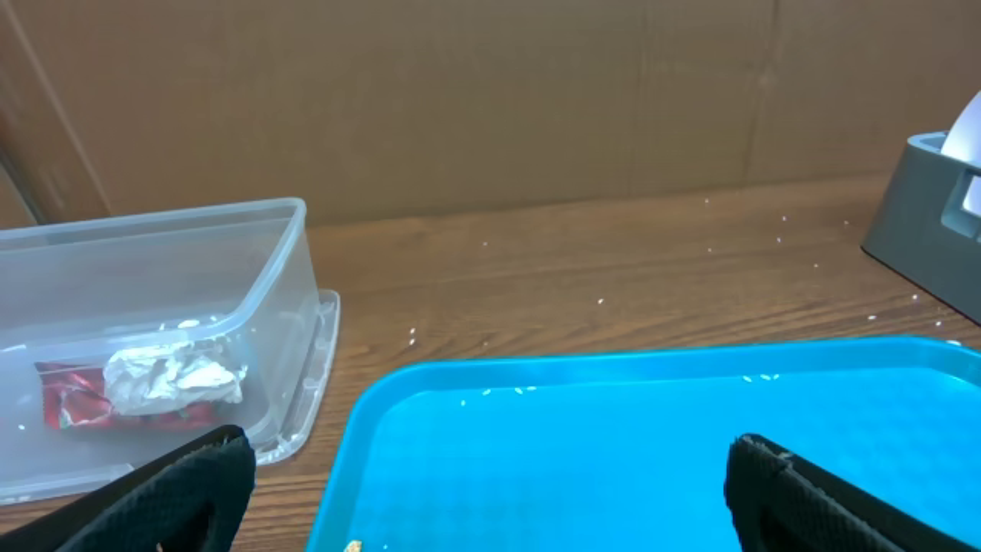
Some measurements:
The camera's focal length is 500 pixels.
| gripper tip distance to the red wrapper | 28.9 cm |
